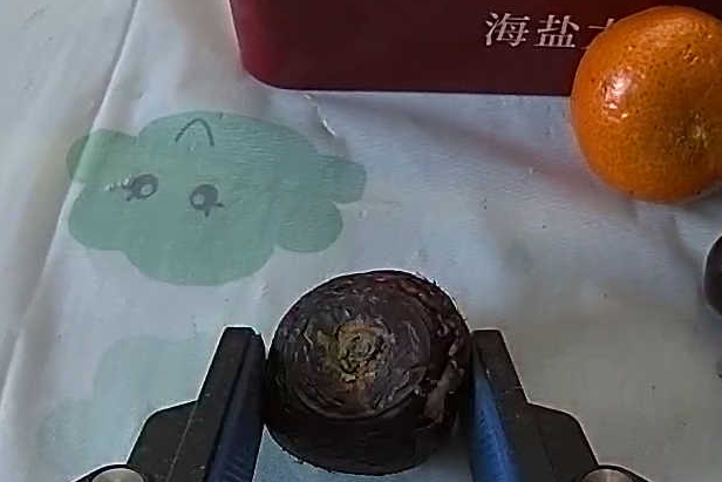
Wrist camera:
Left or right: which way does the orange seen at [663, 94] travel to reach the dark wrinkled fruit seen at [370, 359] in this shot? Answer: left
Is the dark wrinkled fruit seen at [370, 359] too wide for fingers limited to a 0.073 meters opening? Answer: no
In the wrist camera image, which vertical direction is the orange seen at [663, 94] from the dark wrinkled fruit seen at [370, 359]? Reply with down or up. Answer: up
